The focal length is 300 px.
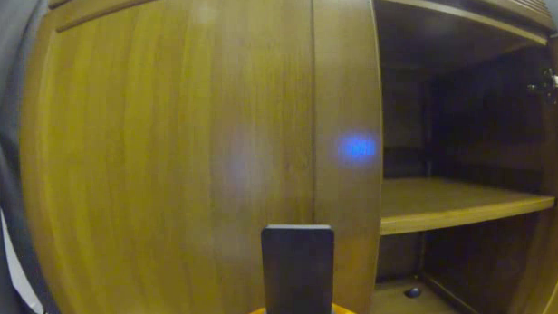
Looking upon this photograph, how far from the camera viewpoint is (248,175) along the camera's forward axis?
0.135 m

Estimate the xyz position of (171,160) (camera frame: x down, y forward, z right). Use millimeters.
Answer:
(2, 138, -54)

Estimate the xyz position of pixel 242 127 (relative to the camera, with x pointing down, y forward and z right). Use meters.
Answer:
(-0.016, 0.134, -0.017)

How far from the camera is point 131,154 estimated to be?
0.460ft

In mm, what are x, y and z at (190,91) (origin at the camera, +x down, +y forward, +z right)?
(-37, 135, -44)

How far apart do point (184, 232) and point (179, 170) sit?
0.119 ft

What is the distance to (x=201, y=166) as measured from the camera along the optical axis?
0.448 ft

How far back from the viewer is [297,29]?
0.130m

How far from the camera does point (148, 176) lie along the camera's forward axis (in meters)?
0.140

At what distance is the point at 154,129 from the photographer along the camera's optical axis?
0.453 ft

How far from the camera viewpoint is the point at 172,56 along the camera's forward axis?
0.137 meters

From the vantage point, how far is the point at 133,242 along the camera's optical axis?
0.468ft

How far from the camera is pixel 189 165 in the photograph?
13.7 cm
